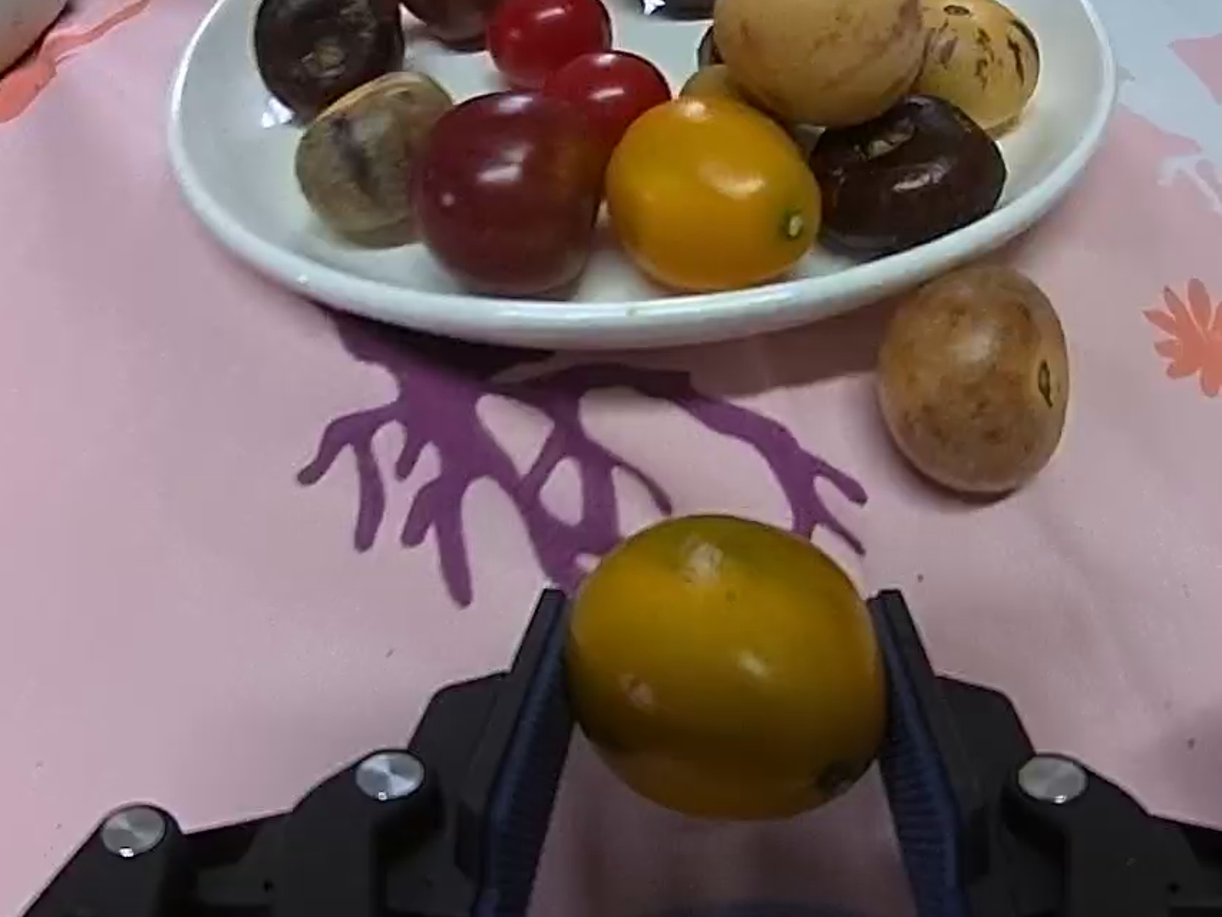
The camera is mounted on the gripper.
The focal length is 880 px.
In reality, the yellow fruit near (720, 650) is thirty-seven millimetres wide.
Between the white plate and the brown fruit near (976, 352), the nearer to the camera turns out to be the brown fruit.
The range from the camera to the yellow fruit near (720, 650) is ninety-three millimetres.
